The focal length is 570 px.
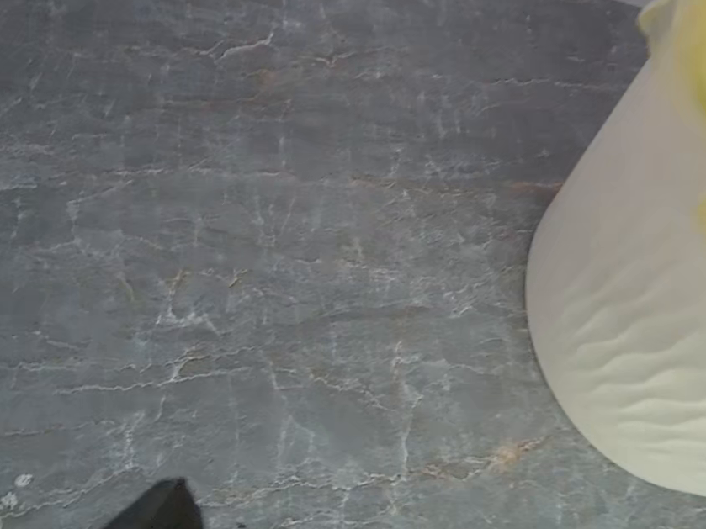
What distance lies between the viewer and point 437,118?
1.341 ft

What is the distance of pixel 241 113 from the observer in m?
0.404

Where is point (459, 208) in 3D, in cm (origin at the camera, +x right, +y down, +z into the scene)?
(7.7, -3.8, 39.1)

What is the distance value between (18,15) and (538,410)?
0.421 meters

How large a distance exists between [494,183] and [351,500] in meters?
0.210

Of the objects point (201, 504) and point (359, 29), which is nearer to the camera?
point (201, 504)

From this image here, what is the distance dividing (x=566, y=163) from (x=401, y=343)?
0.178 metres

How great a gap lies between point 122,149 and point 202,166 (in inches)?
1.95

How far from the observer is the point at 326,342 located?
1.195 feet

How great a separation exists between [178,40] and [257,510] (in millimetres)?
291

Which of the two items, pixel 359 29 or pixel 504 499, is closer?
pixel 504 499

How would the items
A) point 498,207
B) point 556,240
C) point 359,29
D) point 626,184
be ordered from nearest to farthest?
point 626,184
point 556,240
point 498,207
point 359,29

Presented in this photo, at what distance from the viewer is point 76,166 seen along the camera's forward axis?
390mm

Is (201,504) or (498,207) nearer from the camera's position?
(201,504)

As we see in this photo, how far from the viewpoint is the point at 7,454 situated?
1.136ft

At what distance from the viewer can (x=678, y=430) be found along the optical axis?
0.762 feet

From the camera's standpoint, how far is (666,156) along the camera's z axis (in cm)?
17.7

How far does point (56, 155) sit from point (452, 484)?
30.6 centimetres

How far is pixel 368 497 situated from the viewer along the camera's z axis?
0.342 meters

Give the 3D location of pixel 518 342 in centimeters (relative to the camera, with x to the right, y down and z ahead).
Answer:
(11.1, 4.8, 36.7)

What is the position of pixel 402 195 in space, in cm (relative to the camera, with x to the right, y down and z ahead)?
(3.7, -4.6, 39.2)

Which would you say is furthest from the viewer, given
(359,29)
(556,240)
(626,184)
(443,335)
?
(359,29)

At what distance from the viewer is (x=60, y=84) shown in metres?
0.405
